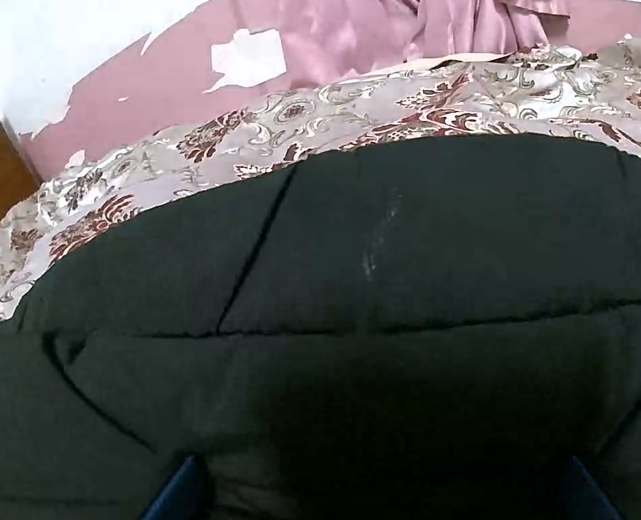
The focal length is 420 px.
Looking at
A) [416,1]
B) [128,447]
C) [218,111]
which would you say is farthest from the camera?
[218,111]

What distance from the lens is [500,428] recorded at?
0.088m

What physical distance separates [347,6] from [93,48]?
802 millimetres

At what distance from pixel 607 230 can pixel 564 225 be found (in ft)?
0.048

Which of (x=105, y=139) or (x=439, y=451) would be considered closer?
(x=439, y=451)

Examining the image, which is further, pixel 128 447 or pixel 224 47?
pixel 224 47

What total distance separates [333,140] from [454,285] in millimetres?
566

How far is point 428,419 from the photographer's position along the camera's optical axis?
92 mm

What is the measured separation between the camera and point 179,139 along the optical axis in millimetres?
868

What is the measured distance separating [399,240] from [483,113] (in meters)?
0.300

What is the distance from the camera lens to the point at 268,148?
2.228 feet

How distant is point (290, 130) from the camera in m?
0.703

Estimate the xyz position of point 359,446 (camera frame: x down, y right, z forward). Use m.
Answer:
(0.046, 0.009, 0.094)

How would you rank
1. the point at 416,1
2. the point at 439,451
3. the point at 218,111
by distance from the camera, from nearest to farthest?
the point at 439,451 < the point at 416,1 < the point at 218,111

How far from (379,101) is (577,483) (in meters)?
0.716

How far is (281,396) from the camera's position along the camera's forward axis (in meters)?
0.102

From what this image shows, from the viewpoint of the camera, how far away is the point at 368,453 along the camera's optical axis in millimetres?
94

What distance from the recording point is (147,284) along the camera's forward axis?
0.131 metres

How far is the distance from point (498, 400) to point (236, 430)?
0.068 metres

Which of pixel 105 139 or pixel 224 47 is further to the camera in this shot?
pixel 105 139

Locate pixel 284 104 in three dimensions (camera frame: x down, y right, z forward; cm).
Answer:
(-30.5, -7.5, 76.9)

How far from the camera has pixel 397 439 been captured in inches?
3.65

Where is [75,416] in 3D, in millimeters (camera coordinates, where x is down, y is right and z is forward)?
(49, -89, 120)
